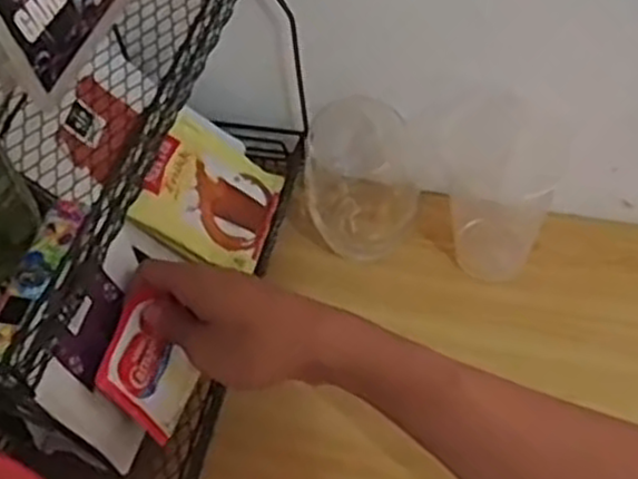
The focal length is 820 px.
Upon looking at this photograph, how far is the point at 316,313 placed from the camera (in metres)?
0.440

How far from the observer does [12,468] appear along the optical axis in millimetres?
415

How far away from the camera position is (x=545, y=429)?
396mm

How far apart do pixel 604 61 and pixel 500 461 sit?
266 millimetres

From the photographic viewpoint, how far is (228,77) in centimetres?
62.8

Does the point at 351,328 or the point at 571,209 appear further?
the point at 571,209

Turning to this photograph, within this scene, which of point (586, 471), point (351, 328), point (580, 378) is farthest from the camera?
point (580, 378)

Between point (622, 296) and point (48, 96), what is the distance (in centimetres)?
42.3

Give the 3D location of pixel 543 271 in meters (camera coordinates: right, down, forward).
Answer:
(0.171, 0.024, 0.621)

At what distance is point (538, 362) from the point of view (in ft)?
1.947

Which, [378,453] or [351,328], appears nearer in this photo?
[351,328]

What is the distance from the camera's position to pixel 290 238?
657mm

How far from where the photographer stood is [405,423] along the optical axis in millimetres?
443

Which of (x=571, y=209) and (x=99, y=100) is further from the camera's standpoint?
(x=571, y=209)

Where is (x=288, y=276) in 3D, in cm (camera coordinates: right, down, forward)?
(-2.3, 2.8, 62.7)

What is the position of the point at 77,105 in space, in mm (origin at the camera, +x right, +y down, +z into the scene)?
(-164, -91, 566)

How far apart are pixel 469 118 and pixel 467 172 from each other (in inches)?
2.12

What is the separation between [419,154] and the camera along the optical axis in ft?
2.015

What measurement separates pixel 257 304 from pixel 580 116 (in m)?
0.268

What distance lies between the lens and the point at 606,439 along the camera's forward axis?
38.8 cm

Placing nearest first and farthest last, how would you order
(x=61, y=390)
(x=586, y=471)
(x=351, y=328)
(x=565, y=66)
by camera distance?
1. (x=586, y=471)
2. (x=351, y=328)
3. (x=61, y=390)
4. (x=565, y=66)

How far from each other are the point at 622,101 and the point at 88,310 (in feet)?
1.204

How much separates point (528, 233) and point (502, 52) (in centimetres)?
16.0
